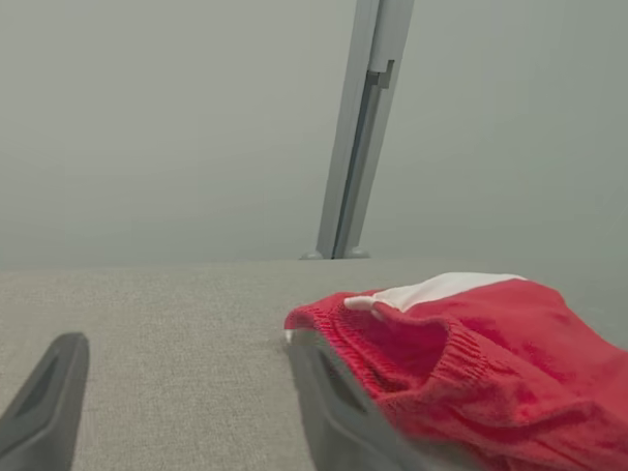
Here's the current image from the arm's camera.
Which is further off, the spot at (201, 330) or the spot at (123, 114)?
The spot at (123, 114)
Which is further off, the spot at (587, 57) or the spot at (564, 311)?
The spot at (587, 57)
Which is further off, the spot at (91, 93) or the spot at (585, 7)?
The spot at (585, 7)
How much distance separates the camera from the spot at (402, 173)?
0.752 m
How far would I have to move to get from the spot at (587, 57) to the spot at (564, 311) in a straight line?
0.557 m
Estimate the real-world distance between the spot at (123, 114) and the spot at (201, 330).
0.358 m
